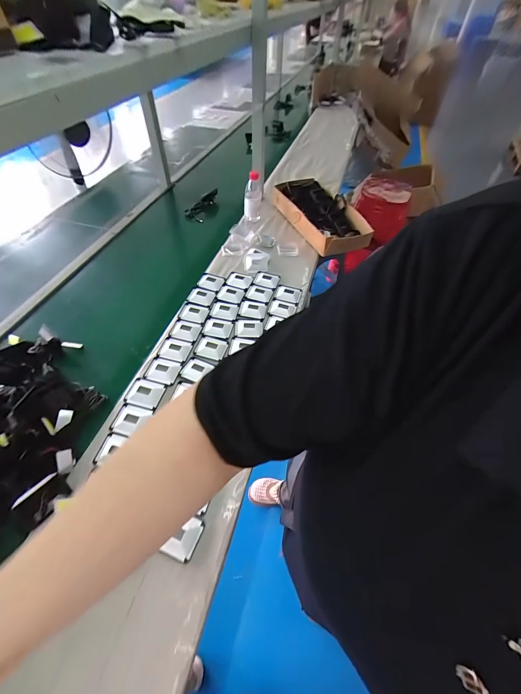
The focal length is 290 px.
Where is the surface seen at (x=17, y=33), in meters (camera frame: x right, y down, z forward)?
(-0.347, -0.448, 0.418)

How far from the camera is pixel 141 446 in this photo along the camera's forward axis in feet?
0.78

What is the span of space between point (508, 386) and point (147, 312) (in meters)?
1.37

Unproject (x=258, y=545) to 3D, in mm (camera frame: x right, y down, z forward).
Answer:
(-7, 792, 1166)

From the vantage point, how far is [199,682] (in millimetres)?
902

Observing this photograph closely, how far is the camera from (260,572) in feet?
3.71

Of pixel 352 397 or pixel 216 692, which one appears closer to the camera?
pixel 352 397

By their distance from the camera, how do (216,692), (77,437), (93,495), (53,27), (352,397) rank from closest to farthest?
(352,397) → (93,495) → (53,27) → (77,437) → (216,692)

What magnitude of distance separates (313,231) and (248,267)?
0.29 metres

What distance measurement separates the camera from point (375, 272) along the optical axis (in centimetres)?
17.1

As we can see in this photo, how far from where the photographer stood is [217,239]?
1281 mm

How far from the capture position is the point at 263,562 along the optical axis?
3.769ft

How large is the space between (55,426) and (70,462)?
0.299ft

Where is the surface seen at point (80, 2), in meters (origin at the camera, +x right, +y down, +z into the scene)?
(-0.271, -0.520, 0.442)

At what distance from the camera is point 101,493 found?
22.2 cm

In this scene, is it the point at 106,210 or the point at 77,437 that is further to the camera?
the point at 106,210

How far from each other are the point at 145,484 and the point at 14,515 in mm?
479

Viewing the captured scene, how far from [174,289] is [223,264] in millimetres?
395

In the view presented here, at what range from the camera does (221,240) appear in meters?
1.28

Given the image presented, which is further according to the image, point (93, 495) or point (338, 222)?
point (338, 222)

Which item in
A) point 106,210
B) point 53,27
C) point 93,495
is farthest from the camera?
point 106,210

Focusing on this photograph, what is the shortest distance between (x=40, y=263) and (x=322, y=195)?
121.4 cm

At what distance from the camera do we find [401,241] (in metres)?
0.16
